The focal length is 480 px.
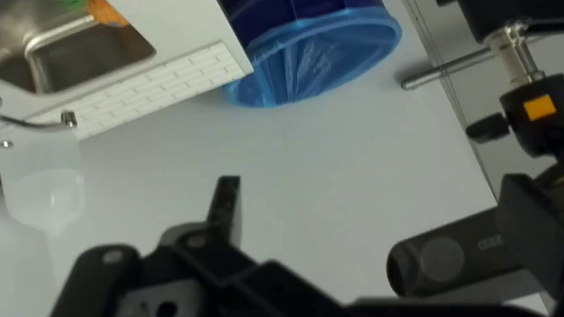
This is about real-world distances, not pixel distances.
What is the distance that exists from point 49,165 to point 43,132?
0.252 ft

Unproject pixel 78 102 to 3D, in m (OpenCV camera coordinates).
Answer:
(-0.457, -0.127, 1.065)

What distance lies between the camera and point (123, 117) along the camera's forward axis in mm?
1253

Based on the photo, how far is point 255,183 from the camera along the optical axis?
171.8cm

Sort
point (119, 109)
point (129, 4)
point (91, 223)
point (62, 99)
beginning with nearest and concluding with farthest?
1. point (129, 4)
2. point (62, 99)
3. point (119, 109)
4. point (91, 223)

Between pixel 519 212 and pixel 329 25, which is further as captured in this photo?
pixel 329 25

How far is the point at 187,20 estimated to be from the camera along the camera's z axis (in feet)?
2.860

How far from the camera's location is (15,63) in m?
0.906

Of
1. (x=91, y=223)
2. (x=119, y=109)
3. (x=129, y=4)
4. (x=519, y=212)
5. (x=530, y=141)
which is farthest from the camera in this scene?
(x=91, y=223)

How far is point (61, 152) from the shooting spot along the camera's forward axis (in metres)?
1.103

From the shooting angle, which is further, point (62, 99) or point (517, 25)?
point (62, 99)

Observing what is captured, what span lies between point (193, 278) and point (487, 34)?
0.182m

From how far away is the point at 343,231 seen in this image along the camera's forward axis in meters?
1.686

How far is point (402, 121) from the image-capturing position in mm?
1768

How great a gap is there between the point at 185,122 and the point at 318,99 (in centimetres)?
49.9

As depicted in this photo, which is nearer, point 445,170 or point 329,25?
point 329,25

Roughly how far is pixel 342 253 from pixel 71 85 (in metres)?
1.062

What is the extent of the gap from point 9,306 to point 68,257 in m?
0.480

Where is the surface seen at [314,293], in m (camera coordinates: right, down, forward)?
(0.006, 0.025, 0.091)

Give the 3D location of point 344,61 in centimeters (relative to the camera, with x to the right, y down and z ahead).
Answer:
(21.7, -33.8, 165.0)

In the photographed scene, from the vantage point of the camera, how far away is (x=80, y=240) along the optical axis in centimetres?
160.9

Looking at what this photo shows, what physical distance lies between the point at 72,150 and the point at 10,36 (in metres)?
0.338

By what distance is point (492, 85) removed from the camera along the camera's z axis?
1.810 metres
